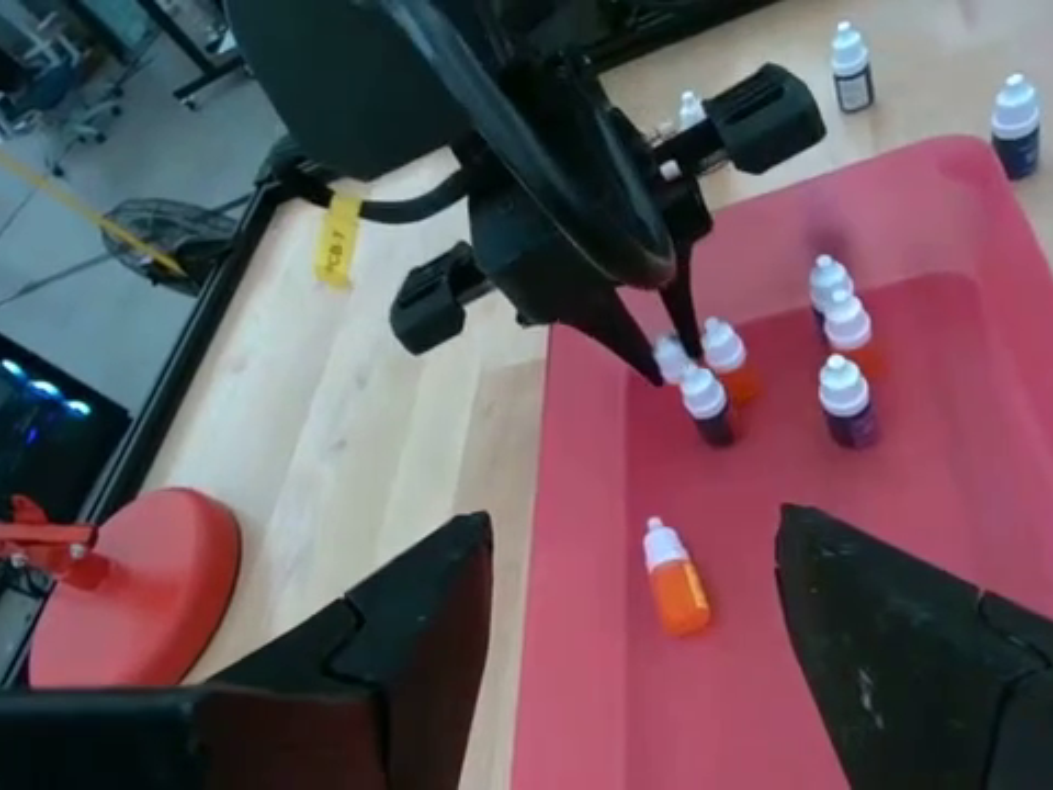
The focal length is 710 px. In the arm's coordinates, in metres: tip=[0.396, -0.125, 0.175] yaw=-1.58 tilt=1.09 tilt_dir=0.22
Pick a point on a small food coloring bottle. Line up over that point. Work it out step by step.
Small food coloring bottle: pixel (676, 584)
Going straight down, the gripper lands at: (812, 779)
Gap right in the image ≈ -0.036 m
Gap up in the image ≈ 0.072 m
Image right, in the arm's axes = (cos(yaw), sin(yaw)) = (cos(-1.58), sin(-1.58)) = (-0.009, -1.000)
Image up, in the arm's axes = (-sin(yaw), cos(yaw)) = (1.000, -0.009)
Move = gap right × image right + gap up × image up = -0.036 × (-0.009, -1.000) + 0.072 × (1.000, -0.009) = (0.072, 0.035) m
Goal = tip + move = (0.396, -0.125) + (0.072, 0.035) = (0.468, -0.090) m
Distance to move = √(0.072² + 0.035²) = 0.080 m
Lined up to begin with (within 0.02 m)? 0.080 ≥ 0.02, so no
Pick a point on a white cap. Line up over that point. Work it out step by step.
White cap: pixel (843, 382)
Going straight down, the gripper lands at: (812, 779)
Gap right in the image ≈ 0.046 m
Gap up in the image ≈ 0.124 m
Image right, in the arm's axes = (cos(yaw), sin(yaw)) = (cos(-1.58), sin(-1.58)) = (-0.009, -1.000)
Image up, in the arm's axes = (-sin(yaw), cos(yaw)) = (1.000, -0.009)
Move = gap right × image right + gap up × image up = 0.046 × (-0.009, -1.000) + 0.124 × (1.000, -0.009) = (0.124, -0.047) m
Goal = tip + move = (0.396, -0.125) + (0.124, -0.047) = (0.520, -0.172) m
Distance to move = √(0.124² + (-0.047)²) = 0.133 m
Lined up to begin with (within 0.02 m)? 0.133 ≥ 0.02, so no
